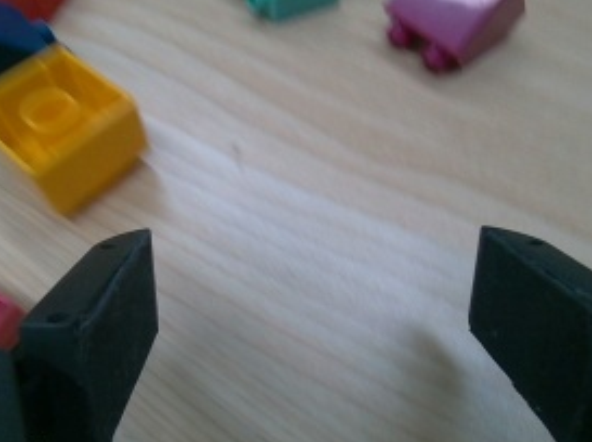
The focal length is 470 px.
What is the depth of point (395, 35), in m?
0.16
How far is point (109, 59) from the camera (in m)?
0.16
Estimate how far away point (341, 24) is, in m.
0.17
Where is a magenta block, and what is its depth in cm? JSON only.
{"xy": [456, 3], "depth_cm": 15.0}
